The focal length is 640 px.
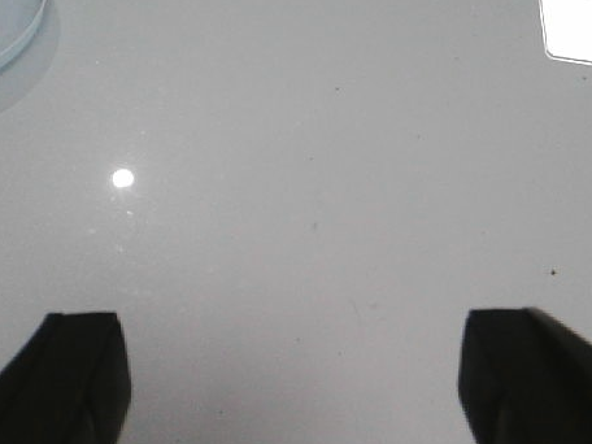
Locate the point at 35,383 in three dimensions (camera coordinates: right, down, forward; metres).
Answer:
(-0.036, 0.022, 0.090)

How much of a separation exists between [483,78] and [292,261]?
21.4cm

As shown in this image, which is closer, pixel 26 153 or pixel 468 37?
pixel 26 153

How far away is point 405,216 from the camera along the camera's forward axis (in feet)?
1.367

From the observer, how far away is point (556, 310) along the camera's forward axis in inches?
15.58

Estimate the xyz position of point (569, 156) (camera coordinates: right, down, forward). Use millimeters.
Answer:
(191, -46, 454)

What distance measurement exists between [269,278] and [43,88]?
0.211m

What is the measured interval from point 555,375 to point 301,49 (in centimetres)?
41.4

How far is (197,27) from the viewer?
0.480m

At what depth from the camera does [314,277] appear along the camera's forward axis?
0.390 metres

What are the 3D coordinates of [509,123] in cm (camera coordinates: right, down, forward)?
(15.3, -7.1, 46.3)

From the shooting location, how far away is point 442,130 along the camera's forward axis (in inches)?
17.87

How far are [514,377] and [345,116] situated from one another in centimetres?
37.0

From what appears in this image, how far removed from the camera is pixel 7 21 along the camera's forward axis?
18.35 inches

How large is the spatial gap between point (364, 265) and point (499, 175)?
0.394 feet

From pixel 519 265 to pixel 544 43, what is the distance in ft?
0.665

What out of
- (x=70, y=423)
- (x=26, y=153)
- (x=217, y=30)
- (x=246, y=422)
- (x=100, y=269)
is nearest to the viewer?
(x=70, y=423)

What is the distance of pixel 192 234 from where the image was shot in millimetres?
396

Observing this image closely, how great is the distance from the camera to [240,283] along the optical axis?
1.258ft

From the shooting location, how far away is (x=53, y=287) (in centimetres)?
37.1

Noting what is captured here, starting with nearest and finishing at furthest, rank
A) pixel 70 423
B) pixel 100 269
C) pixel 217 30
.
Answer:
1. pixel 70 423
2. pixel 100 269
3. pixel 217 30

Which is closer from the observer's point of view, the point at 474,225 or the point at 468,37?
the point at 474,225

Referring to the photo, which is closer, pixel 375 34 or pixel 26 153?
pixel 26 153
